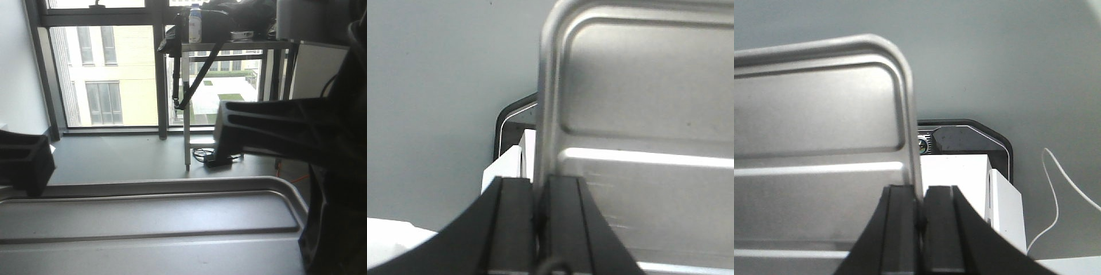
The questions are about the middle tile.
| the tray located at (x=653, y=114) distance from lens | 11.4 cm. |
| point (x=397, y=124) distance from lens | 98.4 cm. |
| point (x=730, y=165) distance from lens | 12.2 cm. |
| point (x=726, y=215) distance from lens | 12.8 cm. |
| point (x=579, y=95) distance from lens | 11.2 cm. |
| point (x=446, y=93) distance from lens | 90.2 cm. |
